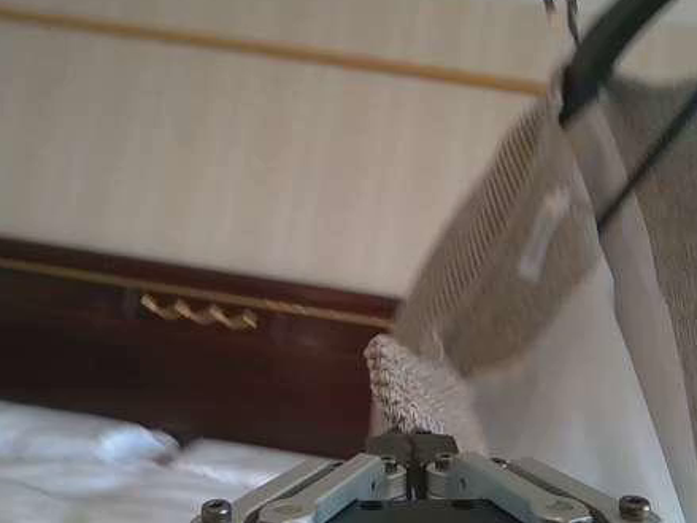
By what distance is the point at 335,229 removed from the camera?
2.065 metres

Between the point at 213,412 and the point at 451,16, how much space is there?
5.053 feet

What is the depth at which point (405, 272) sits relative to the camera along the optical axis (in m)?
2.037

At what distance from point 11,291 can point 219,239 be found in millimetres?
677

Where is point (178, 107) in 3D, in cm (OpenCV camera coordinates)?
(-57.3, -51.9, 217.8)

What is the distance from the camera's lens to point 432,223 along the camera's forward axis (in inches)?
81.18

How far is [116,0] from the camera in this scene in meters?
2.268

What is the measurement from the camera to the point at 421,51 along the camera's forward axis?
2.171 m

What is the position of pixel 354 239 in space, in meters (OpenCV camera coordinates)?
(0.023, -0.070, 2.056)

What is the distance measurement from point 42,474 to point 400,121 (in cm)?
151.3

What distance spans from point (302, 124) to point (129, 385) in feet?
3.326

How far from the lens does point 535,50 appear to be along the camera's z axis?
7.061 feet

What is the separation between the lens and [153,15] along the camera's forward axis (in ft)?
7.382

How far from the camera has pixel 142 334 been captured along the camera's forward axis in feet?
6.486

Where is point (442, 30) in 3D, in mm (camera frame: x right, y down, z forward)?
(324, -786, 2183)

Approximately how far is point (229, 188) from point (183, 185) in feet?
0.510

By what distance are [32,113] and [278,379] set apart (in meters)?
1.253

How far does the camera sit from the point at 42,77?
222.7 centimetres
